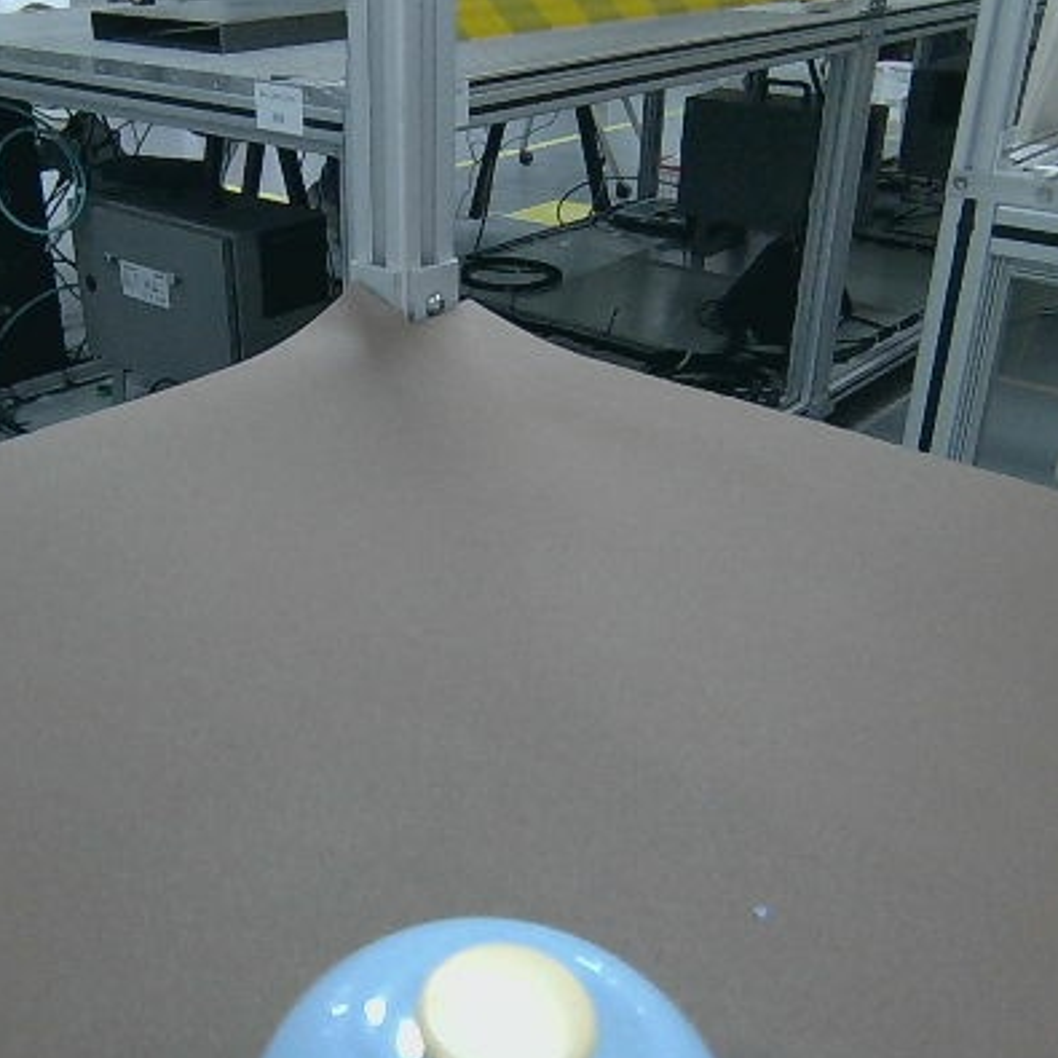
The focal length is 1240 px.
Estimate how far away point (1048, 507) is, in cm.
37.4
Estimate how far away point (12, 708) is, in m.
0.29
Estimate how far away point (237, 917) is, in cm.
23.1
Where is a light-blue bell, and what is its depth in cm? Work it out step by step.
Pixel: (499, 1045)
Opposite edges: (277, 1035), (697, 1035)
Size in pixels = 697 - 277 = 420 px
Real size ≈ 5.3 cm
Depth = focal length · real size / size in pixels = 1240 · 5.3 / 420 = 15.6 cm
